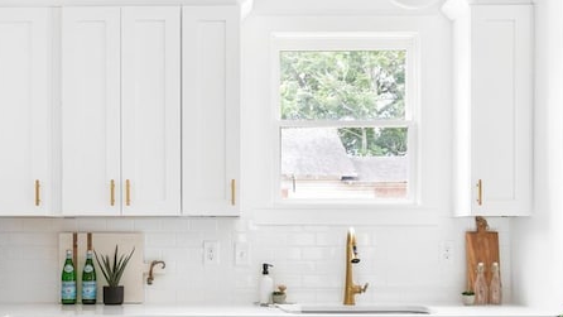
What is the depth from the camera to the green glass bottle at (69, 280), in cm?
382.6
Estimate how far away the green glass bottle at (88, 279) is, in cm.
384.2
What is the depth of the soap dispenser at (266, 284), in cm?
387.9
